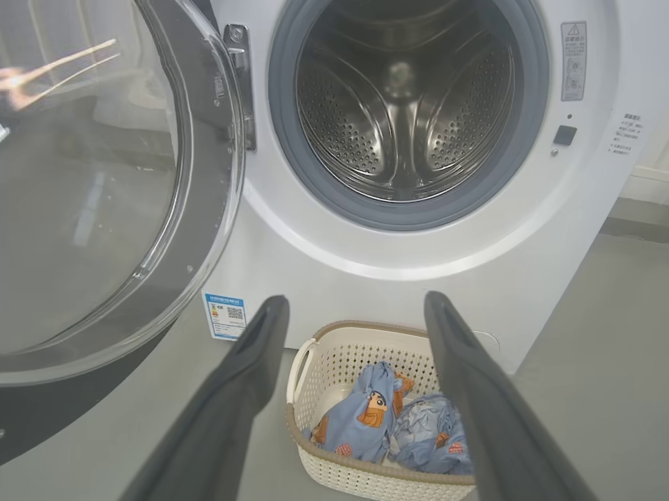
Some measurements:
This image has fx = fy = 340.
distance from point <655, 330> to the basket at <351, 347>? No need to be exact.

78 centimeters

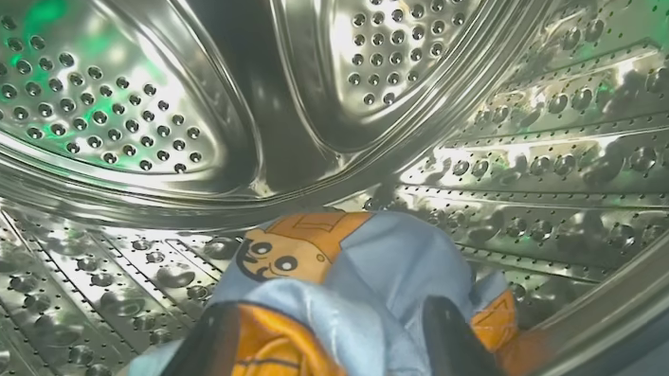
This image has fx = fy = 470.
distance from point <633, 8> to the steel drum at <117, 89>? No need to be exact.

33 centimeters

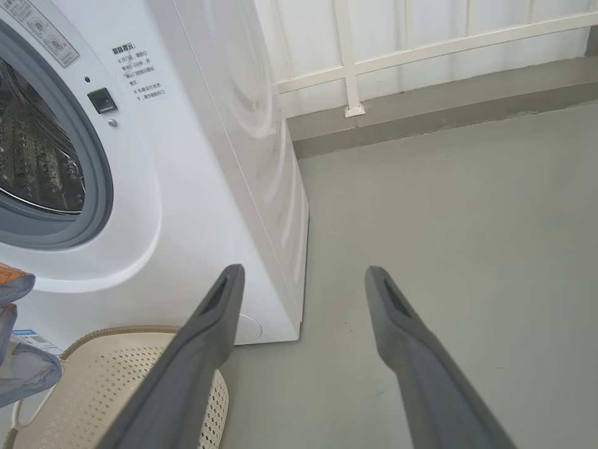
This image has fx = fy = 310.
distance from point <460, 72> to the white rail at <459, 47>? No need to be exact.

18 centimeters

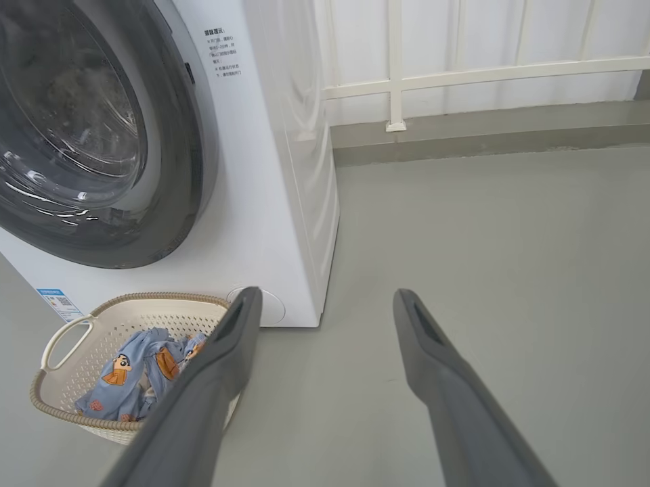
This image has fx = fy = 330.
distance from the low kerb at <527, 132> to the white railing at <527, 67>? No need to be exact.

21 centimeters

